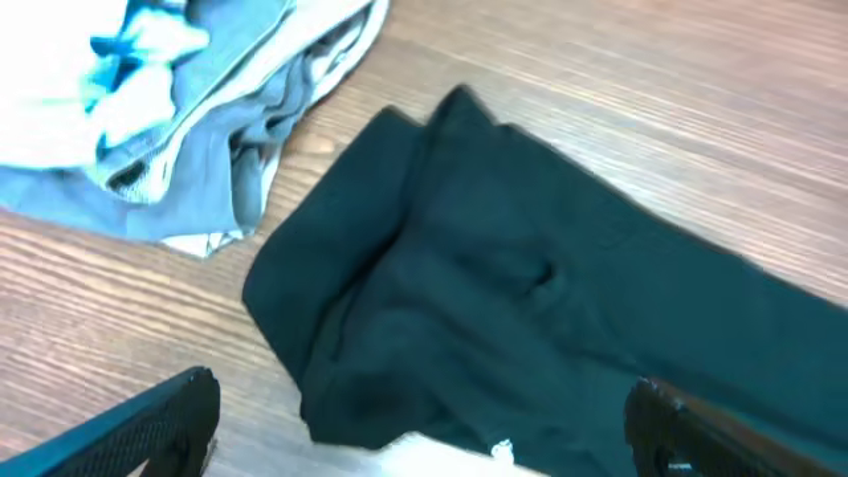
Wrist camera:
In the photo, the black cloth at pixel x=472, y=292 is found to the right of the gripper.
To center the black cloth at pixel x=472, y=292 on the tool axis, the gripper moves 3.2 cm to the right and 8.7 cm down.
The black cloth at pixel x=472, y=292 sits 28.9 cm from the camera.
